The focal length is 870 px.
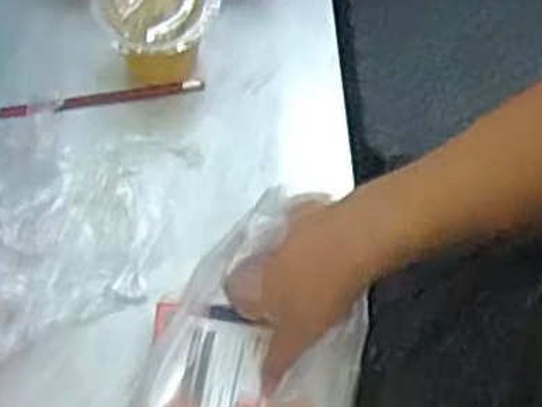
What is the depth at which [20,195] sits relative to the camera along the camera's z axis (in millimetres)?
665

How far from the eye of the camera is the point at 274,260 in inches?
20.58

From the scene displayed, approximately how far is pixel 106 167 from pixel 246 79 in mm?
140

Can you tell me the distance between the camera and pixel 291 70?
71.4 centimetres

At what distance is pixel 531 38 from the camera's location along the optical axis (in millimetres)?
1048

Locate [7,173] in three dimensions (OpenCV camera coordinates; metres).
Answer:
(-0.205, -0.023, 0.672)

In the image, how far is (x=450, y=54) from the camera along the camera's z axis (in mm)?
1046

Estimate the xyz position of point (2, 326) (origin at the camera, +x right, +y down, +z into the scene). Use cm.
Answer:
(-18.9, 8.6, 61.5)

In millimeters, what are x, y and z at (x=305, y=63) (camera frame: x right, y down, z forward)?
(28, -115, 712)

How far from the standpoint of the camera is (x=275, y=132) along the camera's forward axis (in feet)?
2.277

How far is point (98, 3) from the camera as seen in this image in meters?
0.617

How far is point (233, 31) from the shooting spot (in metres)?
0.740

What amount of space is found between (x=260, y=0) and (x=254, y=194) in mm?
183

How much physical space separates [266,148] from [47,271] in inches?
7.59

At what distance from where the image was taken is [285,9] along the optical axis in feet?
2.425

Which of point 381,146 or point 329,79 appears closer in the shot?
point 329,79

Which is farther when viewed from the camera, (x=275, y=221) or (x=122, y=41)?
(x=122, y=41)

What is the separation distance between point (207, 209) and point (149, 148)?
69 millimetres

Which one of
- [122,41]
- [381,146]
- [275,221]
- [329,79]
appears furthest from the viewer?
[381,146]

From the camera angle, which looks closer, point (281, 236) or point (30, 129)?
point (281, 236)

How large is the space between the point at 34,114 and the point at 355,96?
42.8 cm

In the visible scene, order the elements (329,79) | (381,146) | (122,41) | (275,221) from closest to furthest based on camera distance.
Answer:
1. (275,221)
2. (122,41)
3. (329,79)
4. (381,146)
